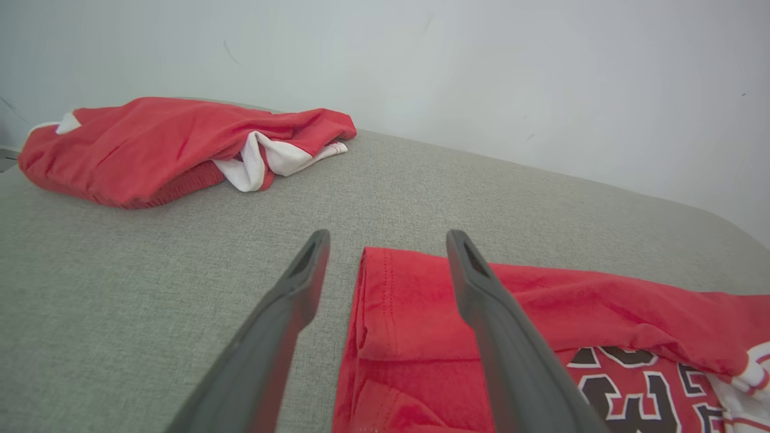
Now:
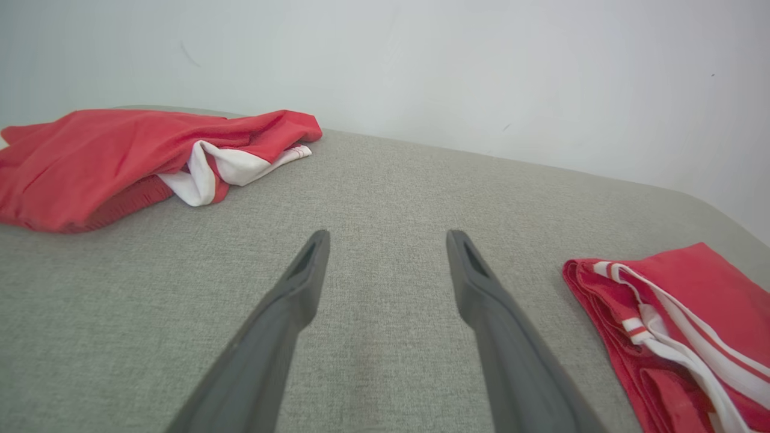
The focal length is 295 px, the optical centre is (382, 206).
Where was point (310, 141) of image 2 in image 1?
[345, 138]
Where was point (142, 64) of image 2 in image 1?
[187, 58]
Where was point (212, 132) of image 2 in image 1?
[262, 124]
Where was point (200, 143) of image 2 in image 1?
[254, 133]
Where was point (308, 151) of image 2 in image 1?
[344, 148]
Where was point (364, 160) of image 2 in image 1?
[396, 160]
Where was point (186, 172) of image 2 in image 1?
[239, 160]
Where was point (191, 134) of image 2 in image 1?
[245, 125]
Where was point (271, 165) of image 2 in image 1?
[312, 158]
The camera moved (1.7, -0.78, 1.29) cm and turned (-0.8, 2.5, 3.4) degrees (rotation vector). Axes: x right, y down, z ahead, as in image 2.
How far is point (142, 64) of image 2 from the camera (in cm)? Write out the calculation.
Same point in image 1: (187, 58)
Lens distortion: too large to triangulate
Estimated depth ≈ 45.1 cm
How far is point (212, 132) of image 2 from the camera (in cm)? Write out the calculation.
Same point in image 1: (262, 124)
Lens distortion: small
With the camera's turn undone = (262, 124) rotated by (0.8, -2.5, -3.4) degrees = (241, 126)
Shift in x = 241 - 212 = 29 px
Pixels from centre = 241 - 382 = -141 px
Depth = (focal length * move right - pixels from centre * move ahead) / shift = (295 * 1.7 - (-141) * 1.29) / 29 = (501.5 - (-181.89)) / 29 = 683.39 / 29 = 23.6 cm
